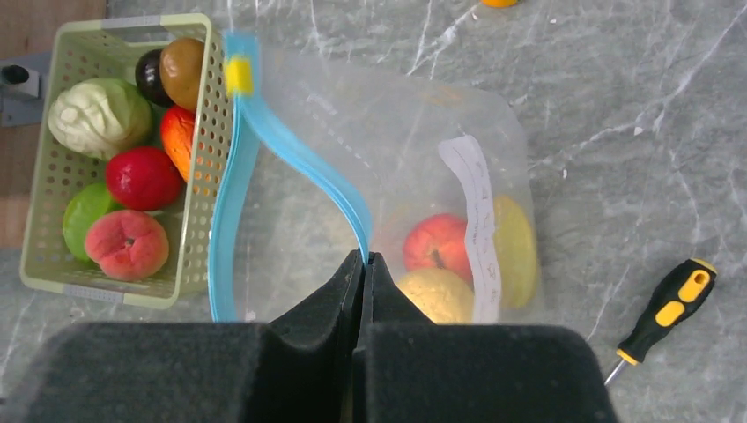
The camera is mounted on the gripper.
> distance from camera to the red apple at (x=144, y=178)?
I'd say 40.7 centimeters.
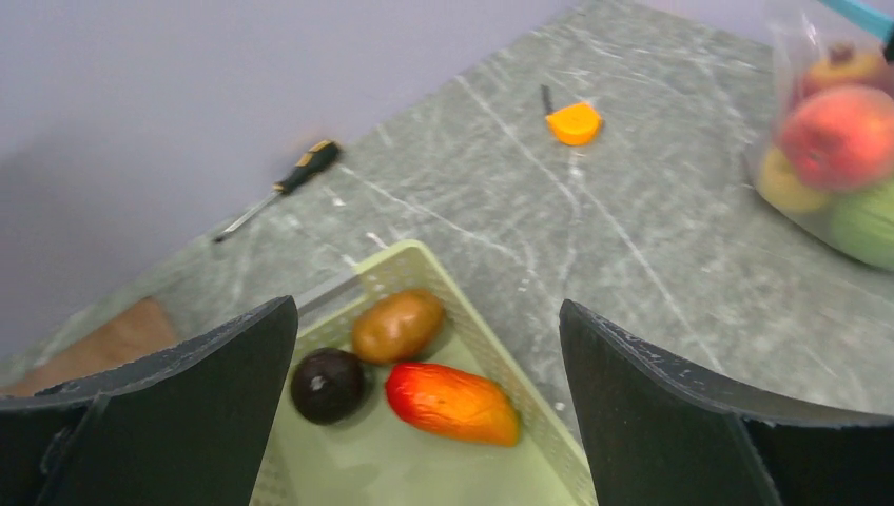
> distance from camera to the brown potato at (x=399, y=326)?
I'd say 39.4 centimeters.
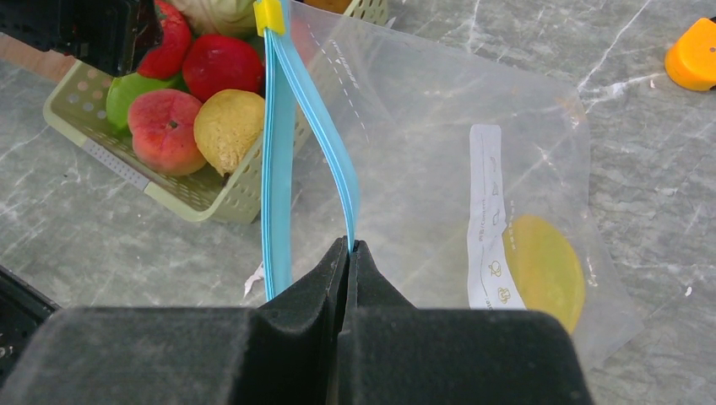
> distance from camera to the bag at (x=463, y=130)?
I'd say 35.3 centimeters.
